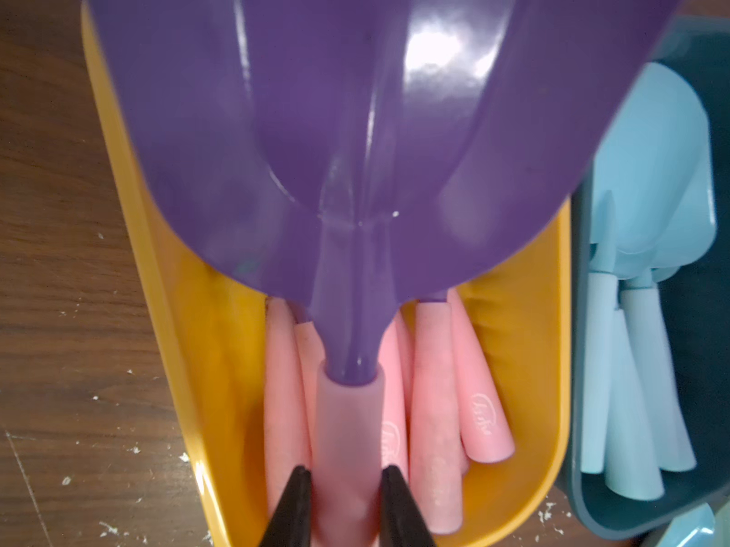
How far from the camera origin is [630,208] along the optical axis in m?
0.191

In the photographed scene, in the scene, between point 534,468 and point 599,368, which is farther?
point 599,368

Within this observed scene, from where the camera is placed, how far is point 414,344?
15.4 cm

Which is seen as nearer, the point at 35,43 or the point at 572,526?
the point at 35,43

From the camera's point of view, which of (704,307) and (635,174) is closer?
(635,174)

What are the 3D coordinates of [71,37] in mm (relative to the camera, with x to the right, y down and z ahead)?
(-129, -97, 129)

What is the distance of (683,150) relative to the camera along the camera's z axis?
0.622ft

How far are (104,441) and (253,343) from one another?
9.1cm

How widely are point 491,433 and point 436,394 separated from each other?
4.0 centimetres

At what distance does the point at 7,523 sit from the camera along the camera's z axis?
13.5cm

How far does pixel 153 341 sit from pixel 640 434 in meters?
0.279

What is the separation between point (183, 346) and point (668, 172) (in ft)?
0.861

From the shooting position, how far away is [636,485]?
186 mm

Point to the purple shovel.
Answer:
(353,142)

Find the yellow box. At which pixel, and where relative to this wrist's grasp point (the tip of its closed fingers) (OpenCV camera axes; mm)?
(534, 332), offset (89, -27, 63)

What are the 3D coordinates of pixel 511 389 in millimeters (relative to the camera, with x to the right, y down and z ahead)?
(76, 57, 165)

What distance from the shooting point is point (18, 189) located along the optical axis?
0.127m

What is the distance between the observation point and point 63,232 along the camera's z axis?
13.4 cm

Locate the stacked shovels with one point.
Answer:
(433, 417)

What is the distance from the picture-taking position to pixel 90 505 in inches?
5.77
